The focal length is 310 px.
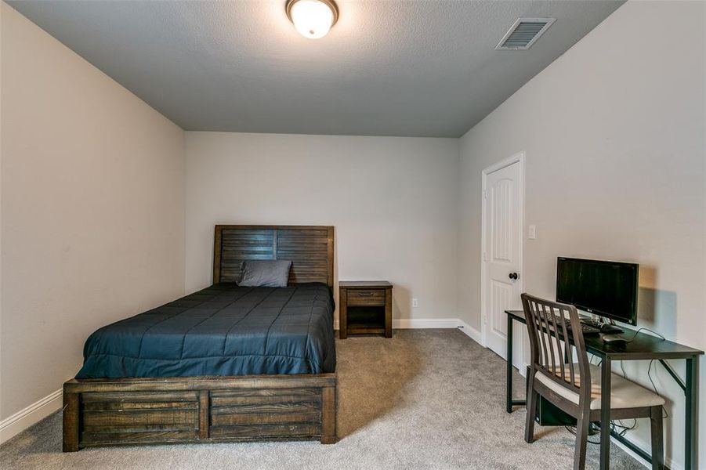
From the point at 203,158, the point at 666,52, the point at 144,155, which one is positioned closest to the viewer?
the point at 666,52

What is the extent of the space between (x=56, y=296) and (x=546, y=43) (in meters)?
3.84

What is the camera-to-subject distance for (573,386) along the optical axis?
1555 mm

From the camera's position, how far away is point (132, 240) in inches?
119

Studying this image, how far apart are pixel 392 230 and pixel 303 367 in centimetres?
266

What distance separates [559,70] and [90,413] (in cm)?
381

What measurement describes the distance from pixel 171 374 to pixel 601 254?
8.97ft

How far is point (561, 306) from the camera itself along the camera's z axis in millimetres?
1524

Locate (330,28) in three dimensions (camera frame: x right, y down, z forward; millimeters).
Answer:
(-142, -1289, 1952)

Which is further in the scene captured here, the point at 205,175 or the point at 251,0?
the point at 205,175

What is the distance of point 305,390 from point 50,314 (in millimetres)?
1872

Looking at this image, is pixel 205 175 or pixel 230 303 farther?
pixel 205 175

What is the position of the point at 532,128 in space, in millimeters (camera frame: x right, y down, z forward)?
(1528, -911, 2662)

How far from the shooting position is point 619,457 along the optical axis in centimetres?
176

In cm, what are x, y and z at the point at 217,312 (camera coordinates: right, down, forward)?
(-103, 59, 237)

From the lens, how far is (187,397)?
5.87 ft

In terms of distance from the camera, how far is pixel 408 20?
6.34ft

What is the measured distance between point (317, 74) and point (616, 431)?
3207mm

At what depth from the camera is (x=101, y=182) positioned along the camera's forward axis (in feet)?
8.60

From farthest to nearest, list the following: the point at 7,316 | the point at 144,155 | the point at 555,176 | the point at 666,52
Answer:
the point at 144,155 > the point at 555,176 > the point at 7,316 > the point at 666,52

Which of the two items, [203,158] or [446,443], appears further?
[203,158]

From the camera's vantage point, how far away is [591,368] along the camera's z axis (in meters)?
1.84

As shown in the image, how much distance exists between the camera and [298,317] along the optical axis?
222cm
